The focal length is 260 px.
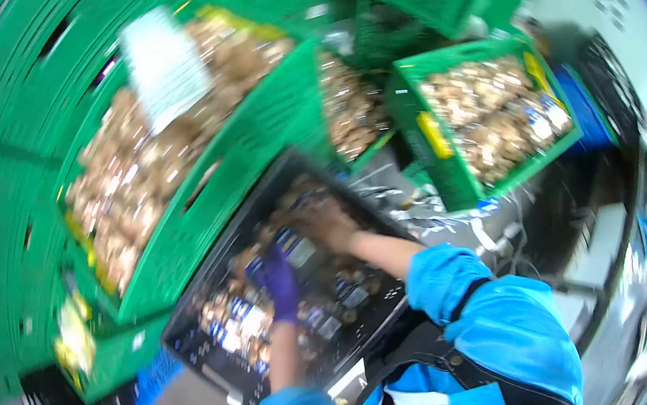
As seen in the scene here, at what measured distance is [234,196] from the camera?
18.49 inches

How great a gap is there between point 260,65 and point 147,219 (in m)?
0.305

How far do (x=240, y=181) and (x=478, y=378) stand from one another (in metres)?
0.465

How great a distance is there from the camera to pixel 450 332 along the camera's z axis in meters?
0.226

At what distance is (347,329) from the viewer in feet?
1.999

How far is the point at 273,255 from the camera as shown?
562 millimetres

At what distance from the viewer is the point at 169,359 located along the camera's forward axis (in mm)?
1081

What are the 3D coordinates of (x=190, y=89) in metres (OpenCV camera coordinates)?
(-0.212, -0.184, 0.342)

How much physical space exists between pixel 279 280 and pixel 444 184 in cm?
46.5

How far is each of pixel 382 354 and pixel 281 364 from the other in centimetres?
24.8

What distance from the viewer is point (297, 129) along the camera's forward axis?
0.511 metres

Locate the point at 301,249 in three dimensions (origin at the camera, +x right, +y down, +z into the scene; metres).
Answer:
(-0.048, 0.104, 0.563)

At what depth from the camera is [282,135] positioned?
1.569ft

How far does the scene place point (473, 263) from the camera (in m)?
0.296

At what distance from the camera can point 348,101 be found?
97.7 centimetres

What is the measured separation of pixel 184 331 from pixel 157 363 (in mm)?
1081

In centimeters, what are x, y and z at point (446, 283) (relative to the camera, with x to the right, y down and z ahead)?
(15.4, 9.9, 28.0)
